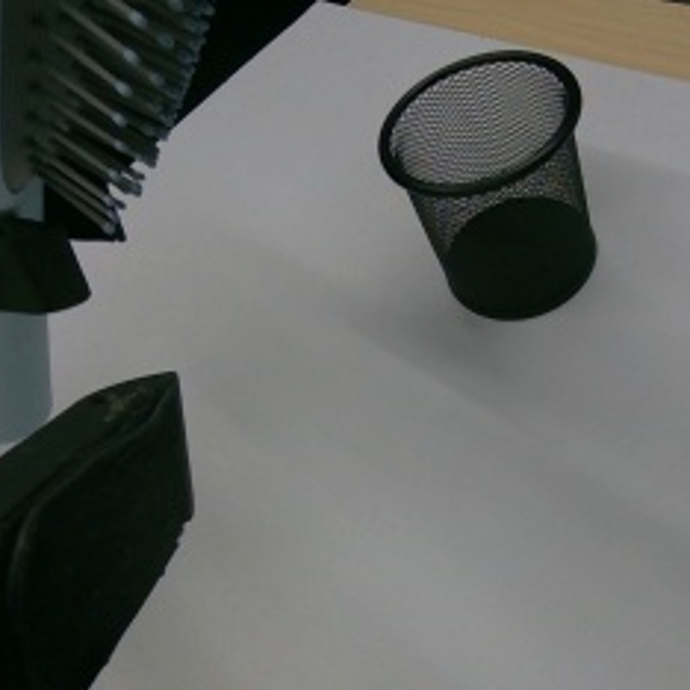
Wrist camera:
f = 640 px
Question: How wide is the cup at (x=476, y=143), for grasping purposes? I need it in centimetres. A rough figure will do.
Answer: roughly 7 centimetres

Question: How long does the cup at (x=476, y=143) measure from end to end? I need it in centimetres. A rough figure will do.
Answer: roughly 13 centimetres

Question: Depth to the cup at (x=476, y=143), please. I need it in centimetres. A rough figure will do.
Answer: roughly 32 centimetres

